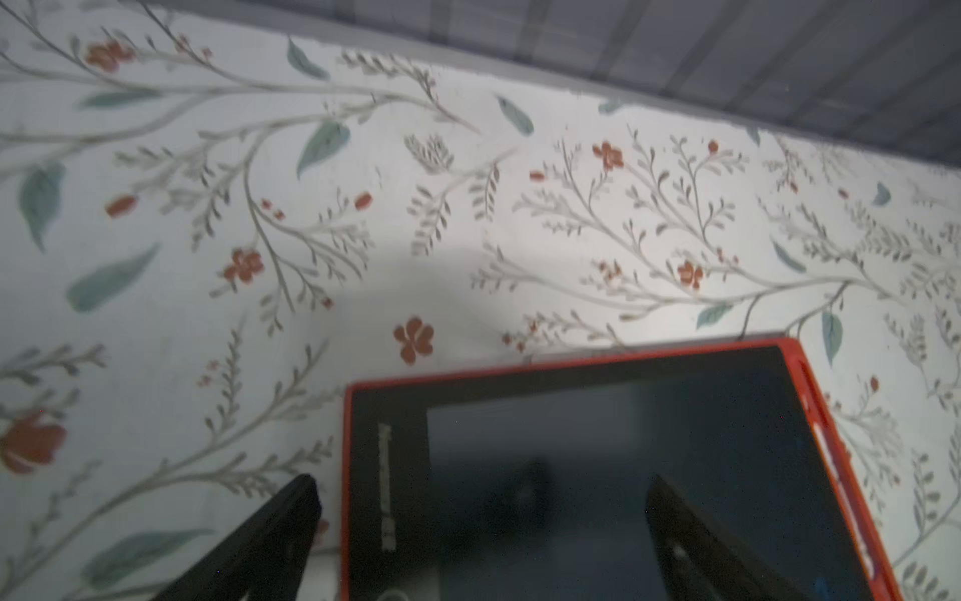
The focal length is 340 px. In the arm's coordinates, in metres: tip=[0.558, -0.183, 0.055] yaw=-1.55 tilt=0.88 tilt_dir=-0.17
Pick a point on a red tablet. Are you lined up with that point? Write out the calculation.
Red tablet: at (712, 418)
Going straight down, the gripper lands at: (463, 480)
Error right in the image: about 0.112 m
Error up in the image: about 0.022 m
Image right, in the arm's axes = (cos(yaw), sin(yaw)) = (cos(-1.55), sin(-1.55)) = (0.021, -1.000)
Image up, in the arm's axes = (-sin(yaw), cos(yaw)) = (1.000, 0.021)
Move = error right * image right + error up * image up = 0.112 * (0.021, -1.000) + 0.022 * (1.000, 0.021) = (0.024, -0.112) m
Goal = tip + move = (0.558, -0.183) + (0.024, -0.112) = (0.582, -0.295) m
Distance to move = sqrt(0.024^2 + (-0.112)^2) = 0.115 m
Lined up (within 0.02 m)? 0.115 >= 0.02, so no
